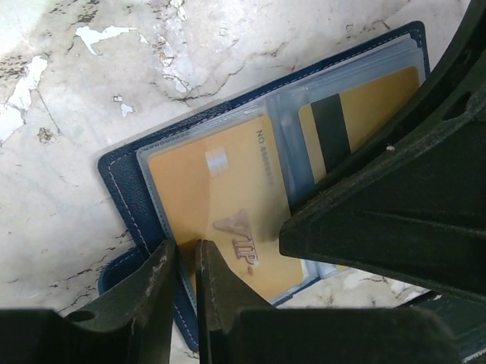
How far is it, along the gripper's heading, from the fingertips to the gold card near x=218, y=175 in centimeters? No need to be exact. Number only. 3
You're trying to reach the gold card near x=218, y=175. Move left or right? right
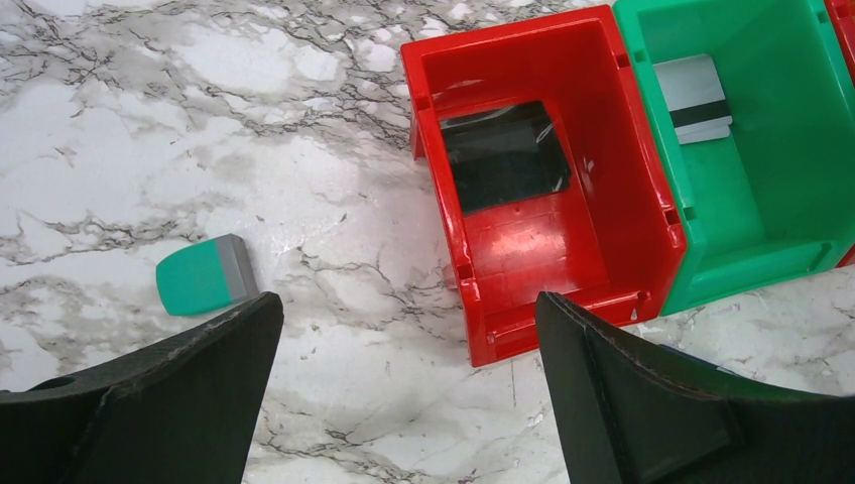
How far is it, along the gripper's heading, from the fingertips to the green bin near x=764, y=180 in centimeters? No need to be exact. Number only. 14
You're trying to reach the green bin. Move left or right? right
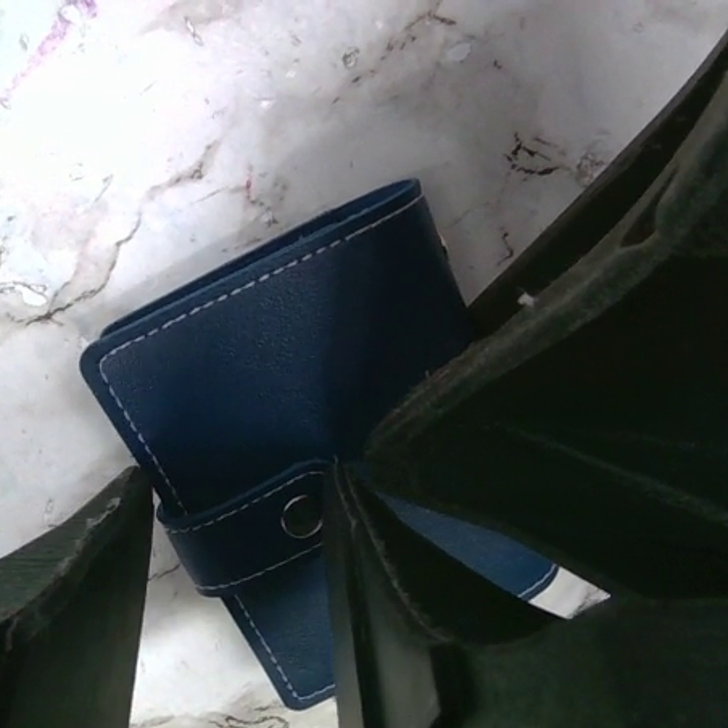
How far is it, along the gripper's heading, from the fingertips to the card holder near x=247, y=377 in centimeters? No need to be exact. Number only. 1
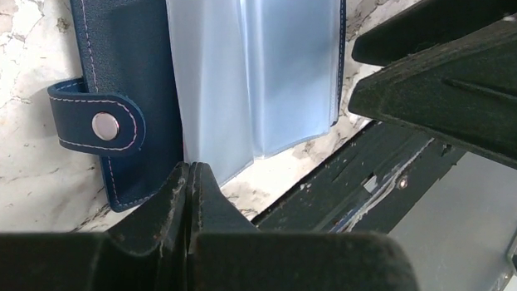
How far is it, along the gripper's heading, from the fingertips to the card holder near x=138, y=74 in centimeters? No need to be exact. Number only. 3
